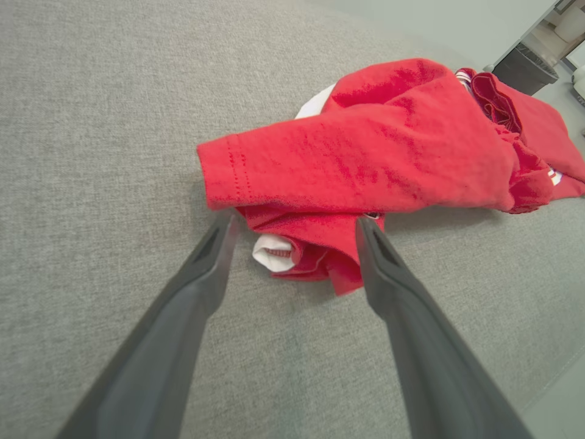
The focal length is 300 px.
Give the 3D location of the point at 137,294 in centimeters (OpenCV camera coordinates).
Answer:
(-6.6, 3.2, 12.5)

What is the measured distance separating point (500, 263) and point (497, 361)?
7.9 cm

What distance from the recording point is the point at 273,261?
144 millimetres

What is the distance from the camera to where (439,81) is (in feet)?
0.55

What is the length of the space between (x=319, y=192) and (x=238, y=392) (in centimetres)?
9.5

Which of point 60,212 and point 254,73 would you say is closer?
point 60,212

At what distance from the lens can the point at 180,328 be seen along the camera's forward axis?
67mm

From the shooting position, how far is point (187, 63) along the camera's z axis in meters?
0.20

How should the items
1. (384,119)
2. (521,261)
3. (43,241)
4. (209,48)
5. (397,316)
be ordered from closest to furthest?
(397,316)
(43,241)
(384,119)
(209,48)
(521,261)

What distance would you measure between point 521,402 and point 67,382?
0.29 m

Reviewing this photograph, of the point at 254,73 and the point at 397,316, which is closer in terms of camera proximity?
the point at 397,316

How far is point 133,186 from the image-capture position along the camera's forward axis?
0.14 metres

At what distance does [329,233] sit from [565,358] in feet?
0.93

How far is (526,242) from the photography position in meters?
0.28

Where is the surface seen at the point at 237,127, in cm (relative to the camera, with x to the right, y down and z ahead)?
(-3.5, -5.9, 18.7)

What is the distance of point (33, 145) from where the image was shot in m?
0.13

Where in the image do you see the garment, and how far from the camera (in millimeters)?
(359, 152), 142 millimeters

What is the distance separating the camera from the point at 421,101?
0.16m
